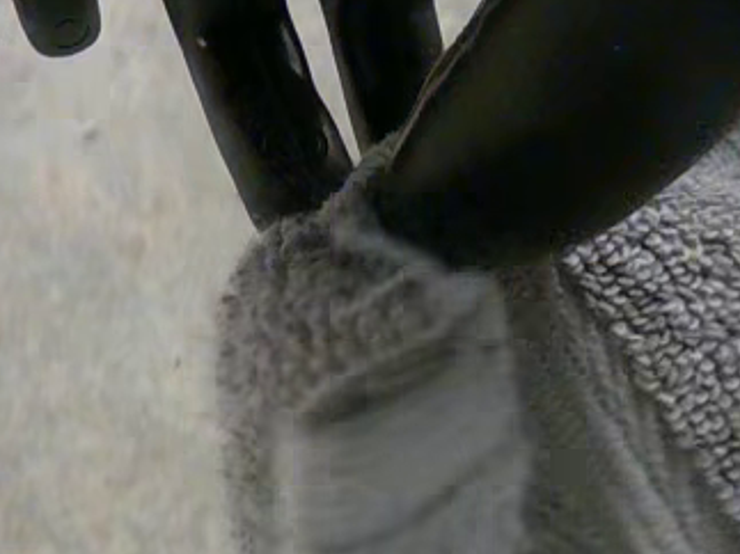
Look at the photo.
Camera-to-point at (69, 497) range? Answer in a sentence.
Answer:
The depth of the point at (69, 497) is 23.7 inches.
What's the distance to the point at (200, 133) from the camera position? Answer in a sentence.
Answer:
In camera coordinates, the point at (200, 133) has a depth of 26.1 inches.
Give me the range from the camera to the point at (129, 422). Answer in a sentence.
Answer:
The camera sees the point at (129, 422) at a depth of 24.5 inches.
